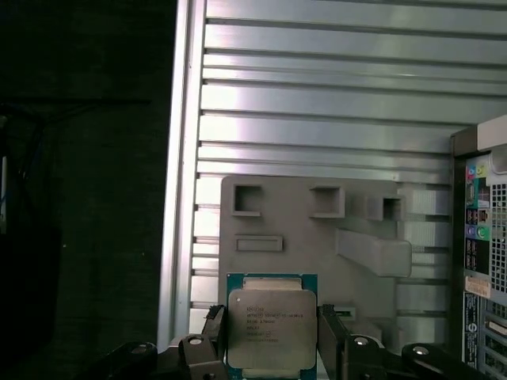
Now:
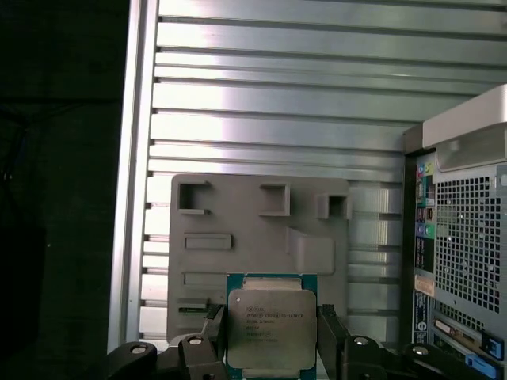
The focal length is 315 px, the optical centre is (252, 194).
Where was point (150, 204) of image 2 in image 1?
[198, 206]
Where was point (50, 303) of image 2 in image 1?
[66, 304]
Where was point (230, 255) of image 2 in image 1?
[280, 257]
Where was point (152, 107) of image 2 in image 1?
[200, 108]
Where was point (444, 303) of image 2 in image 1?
[500, 304]
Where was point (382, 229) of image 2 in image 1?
[429, 231]
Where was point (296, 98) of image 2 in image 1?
[344, 100]
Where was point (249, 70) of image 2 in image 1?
[296, 71]
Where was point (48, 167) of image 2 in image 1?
[64, 168]
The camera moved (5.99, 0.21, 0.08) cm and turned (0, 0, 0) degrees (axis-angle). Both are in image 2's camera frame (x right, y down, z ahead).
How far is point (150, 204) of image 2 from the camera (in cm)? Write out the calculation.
In image 1: (198, 206)
Lens distortion: small
Without the rotation = (198, 206) rotated by (0, 0, 0) degrees = (198, 206)
Disparity in x = 198 - 150 = 48 px
Pixels from centre = 198 - 252 = -54 px
Depth = (focal length · move right - pixels from centre · move ahead) / disparity = (315 · 5.99 - (-54) · 0.08) / 48 = (1886.85 - (-4.32)) / 48 = 1891.17 / 48 = 39.4 cm
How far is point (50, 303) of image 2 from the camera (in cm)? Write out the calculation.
In image 1: (66, 304)
Lens distortion: small
Without the rotation = (66, 304) rotated by (0, 0, 0) degrees = (66, 304)
Disparity in x = 66 - 50 = 16 px
Pixels from centre = 66 - 252 = -186 px
Depth = (focal length · move right - pixels from centre · move ahead) / disparity = (315 · 5.99 - (-186) · 0.08) / 16 = (1886.85 - (-14.88)) / 16 = 1901.73 / 16 = 118.9 cm
